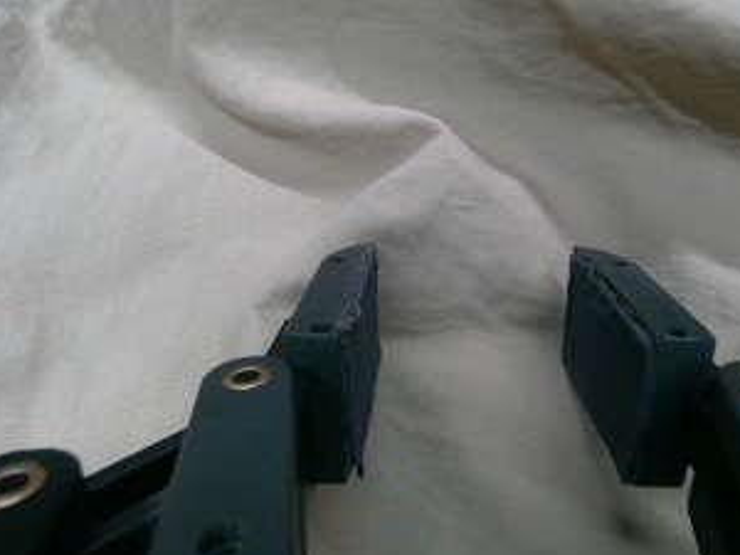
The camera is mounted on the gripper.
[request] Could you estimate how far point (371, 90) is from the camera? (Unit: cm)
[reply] 17.9 cm, roughly.
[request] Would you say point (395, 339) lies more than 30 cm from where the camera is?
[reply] no
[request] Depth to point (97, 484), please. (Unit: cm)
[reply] Somewhere near 6.8 cm.
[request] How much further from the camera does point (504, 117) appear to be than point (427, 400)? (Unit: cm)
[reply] Close to 4.7 cm.
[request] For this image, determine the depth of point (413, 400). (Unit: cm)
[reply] About 12.1 cm from the camera.
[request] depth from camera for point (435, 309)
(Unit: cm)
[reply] I'd estimate 13.6 cm.
